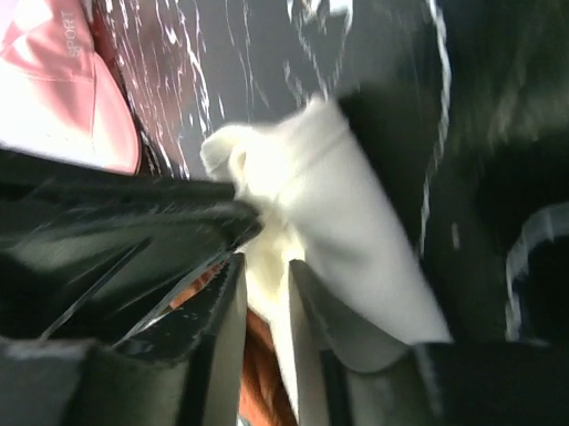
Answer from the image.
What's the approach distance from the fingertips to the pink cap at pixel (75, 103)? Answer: 0.298 m or so.
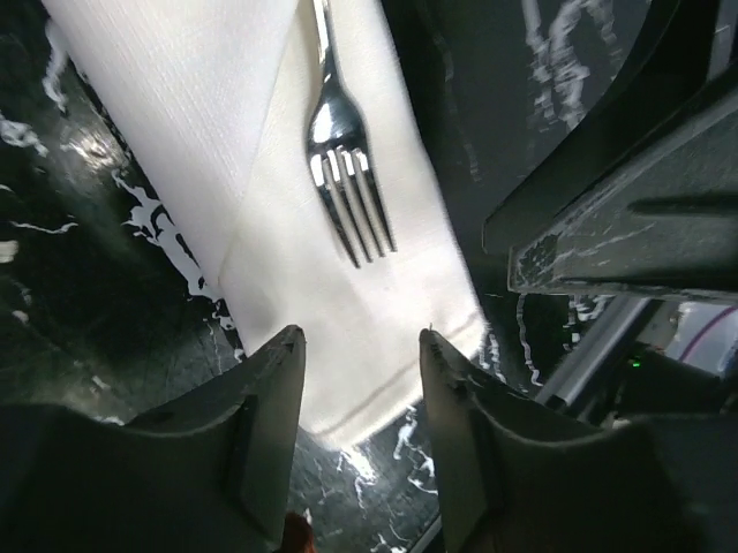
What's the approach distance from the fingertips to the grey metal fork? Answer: 0.045 m or so.
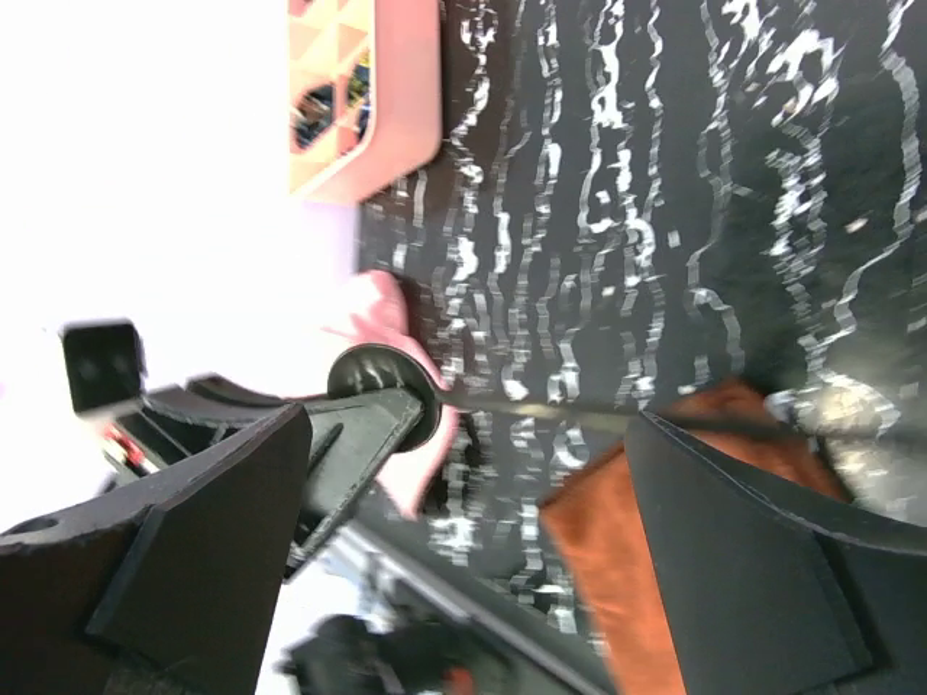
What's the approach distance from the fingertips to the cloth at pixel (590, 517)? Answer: 0.078 m or so.
